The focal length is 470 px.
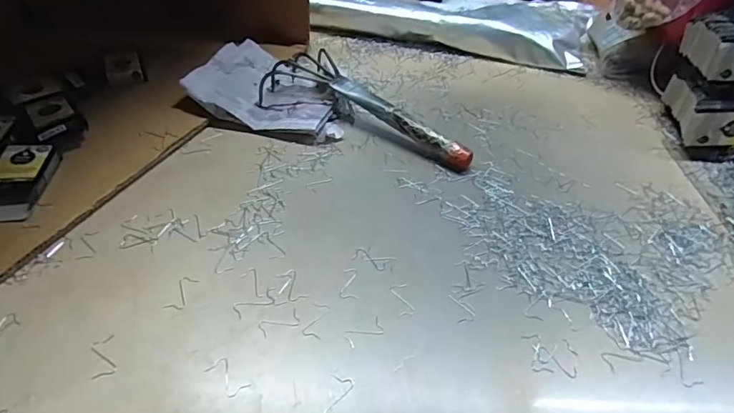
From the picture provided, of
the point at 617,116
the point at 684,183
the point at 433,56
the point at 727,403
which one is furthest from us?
the point at 433,56

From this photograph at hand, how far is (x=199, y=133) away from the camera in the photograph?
1.969ft

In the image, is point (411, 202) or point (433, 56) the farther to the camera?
point (433, 56)

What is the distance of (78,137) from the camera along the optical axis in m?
0.559

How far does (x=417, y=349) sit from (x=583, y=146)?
39.3 cm

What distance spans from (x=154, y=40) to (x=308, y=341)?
0.562 metres

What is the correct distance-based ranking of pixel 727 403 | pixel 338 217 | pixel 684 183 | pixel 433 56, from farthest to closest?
pixel 433 56
pixel 684 183
pixel 338 217
pixel 727 403

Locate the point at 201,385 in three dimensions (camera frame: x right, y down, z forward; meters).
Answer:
(-0.130, 0.140, 0.367)

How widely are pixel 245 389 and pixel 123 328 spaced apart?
12.4cm

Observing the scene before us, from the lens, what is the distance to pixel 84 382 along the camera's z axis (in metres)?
0.366

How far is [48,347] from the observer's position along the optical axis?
1.271ft

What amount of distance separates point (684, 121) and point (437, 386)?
0.509 metres

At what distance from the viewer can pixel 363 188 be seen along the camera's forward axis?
1.777 ft

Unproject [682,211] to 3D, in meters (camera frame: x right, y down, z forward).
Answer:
(0.361, 0.005, 0.537)

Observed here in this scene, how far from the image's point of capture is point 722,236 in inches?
19.90

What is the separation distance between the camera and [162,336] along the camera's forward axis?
397 mm

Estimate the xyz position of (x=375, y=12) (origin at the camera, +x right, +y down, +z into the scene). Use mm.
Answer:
(15, -323, 781)

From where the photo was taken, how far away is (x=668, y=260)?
482 mm

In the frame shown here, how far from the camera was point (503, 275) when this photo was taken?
0.463 m

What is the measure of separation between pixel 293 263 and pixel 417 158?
22.0 cm

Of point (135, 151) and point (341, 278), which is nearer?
point (341, 278)

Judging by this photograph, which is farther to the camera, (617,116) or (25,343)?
(617,116)

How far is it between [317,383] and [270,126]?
1.160ft
